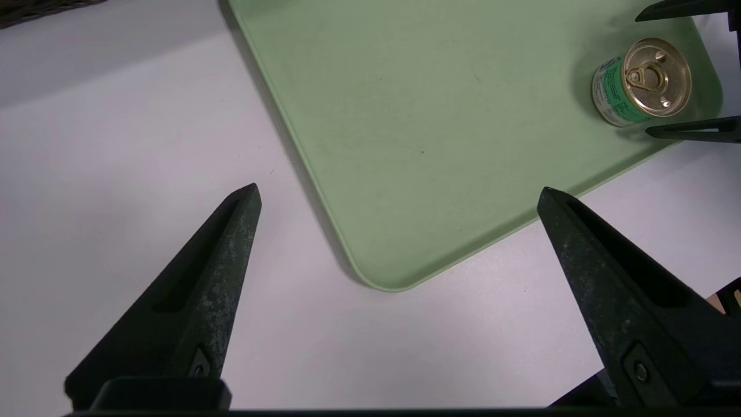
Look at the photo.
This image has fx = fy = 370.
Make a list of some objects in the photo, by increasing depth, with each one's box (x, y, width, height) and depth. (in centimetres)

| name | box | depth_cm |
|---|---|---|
| green tray | [230, 0, 492, 291] | 29.3 |
| small tin can | [592, 38, 100, 89] | 29.9 |

